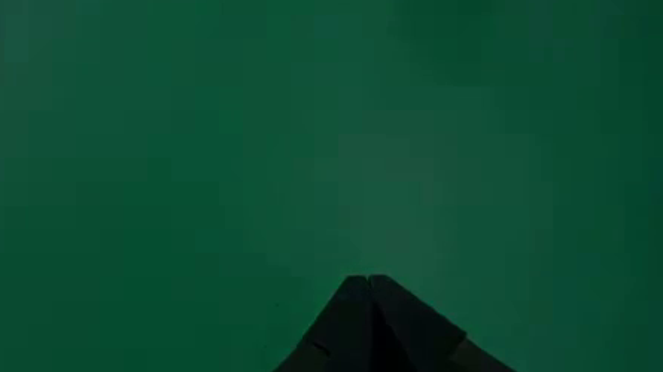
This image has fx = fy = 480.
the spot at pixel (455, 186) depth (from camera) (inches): 13
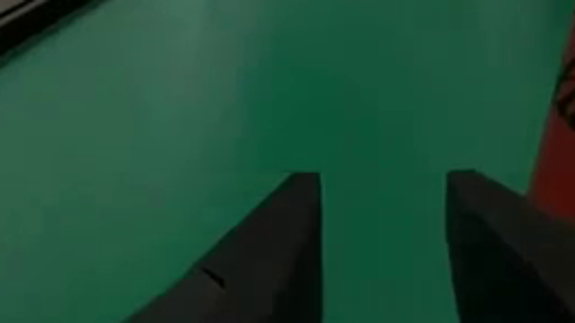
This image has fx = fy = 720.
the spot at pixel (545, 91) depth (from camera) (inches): 17
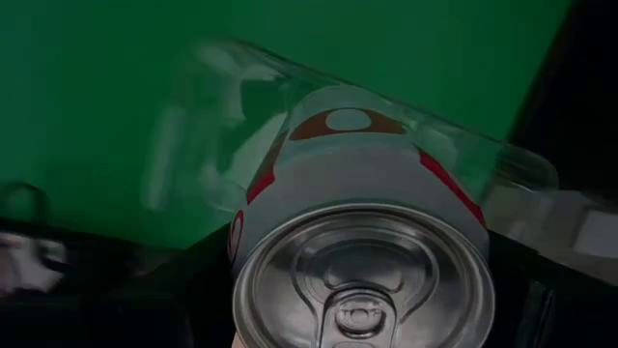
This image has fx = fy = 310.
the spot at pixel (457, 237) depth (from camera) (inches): 3
